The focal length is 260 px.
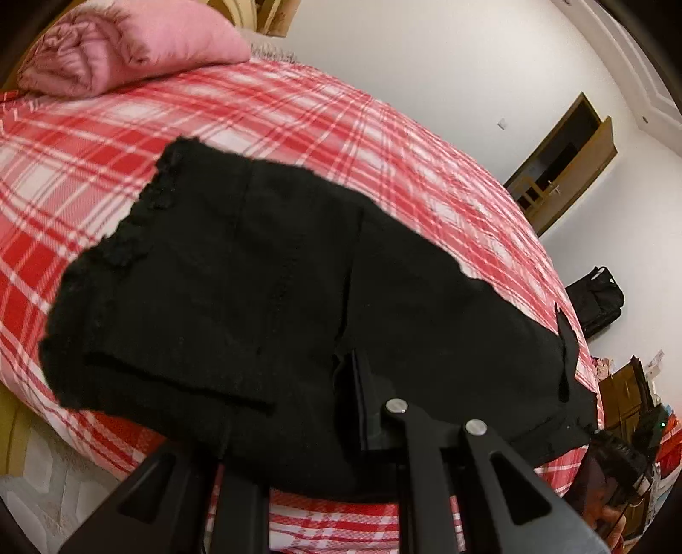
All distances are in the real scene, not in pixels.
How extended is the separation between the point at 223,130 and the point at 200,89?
19.7 cm

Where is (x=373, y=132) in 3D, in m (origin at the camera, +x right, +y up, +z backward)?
(0.093, 0.365, -0.519)

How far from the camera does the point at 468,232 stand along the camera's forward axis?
426mm

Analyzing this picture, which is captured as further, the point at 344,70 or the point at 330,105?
the point at 344,70

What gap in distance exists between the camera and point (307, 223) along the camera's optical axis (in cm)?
16.7

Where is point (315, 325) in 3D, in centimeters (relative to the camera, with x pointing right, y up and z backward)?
(-1.0, -1.9, -14.0)

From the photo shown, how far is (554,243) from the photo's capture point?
6.930 feet

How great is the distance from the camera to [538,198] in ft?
5.912

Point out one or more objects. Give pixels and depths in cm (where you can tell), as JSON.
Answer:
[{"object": "black bag", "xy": [596, 299]}, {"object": "red plaid bed", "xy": [324, 119], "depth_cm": 42.7}, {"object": "rolled pink blanket", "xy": [128, 43]}, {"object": "open wooden door", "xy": [582, 173]}, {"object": "black pants", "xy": [273, 289], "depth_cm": 14.0}]

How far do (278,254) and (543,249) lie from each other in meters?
1.279

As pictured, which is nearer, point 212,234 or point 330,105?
point 212,234

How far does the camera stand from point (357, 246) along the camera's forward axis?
17.7 cm

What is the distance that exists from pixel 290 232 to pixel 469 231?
401 millimetres

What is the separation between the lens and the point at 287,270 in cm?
14.7

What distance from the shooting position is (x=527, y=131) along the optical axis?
159.9cm

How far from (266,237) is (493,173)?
8.940ft

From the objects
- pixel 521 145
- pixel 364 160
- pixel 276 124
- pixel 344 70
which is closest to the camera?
pixel 276 124

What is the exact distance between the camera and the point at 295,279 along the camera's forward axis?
14.6 centimetres
